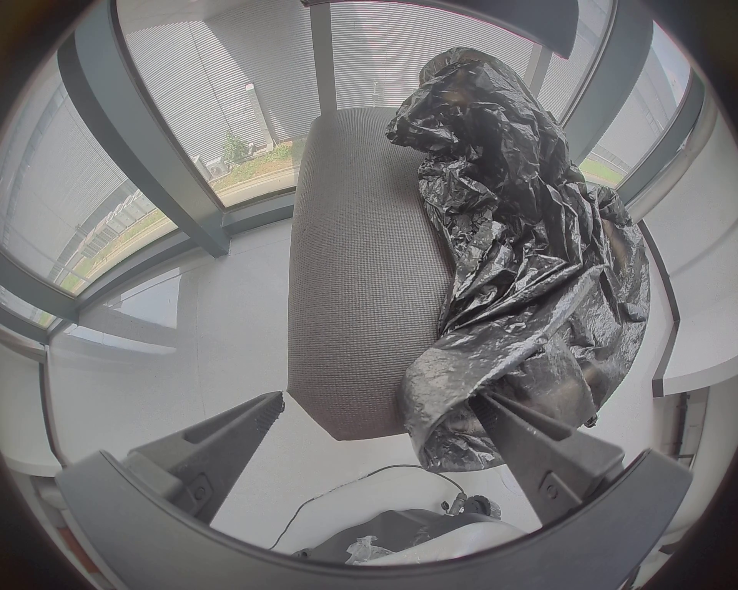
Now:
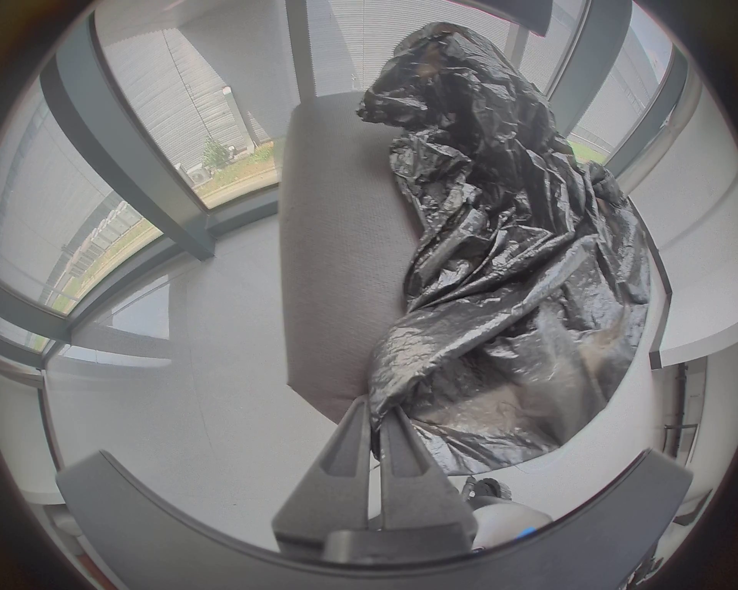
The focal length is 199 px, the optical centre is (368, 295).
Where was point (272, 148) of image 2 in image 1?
[291, 147]
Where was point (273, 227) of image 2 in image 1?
[288, 230]
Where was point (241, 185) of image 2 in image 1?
[259, 186]
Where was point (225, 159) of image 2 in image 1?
[244, 155]
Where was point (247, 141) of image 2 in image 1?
[267, 139]
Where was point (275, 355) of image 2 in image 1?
[280, 357]
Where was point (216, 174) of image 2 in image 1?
[235, 169]
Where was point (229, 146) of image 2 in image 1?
[248, 142]
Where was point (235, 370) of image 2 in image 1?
[240, 367]
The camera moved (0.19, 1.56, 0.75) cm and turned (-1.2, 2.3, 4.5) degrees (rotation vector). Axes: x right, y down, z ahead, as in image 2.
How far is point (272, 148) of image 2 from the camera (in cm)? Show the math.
In image 1: (291, 147)
Lens distortion: too large to triangulate
Depth ≈ 49.3 cm
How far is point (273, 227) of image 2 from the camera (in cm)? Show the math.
In image 1: (288, 230)
Lens distortion: too large to triangulate
Depth ≈ 64.1 cm
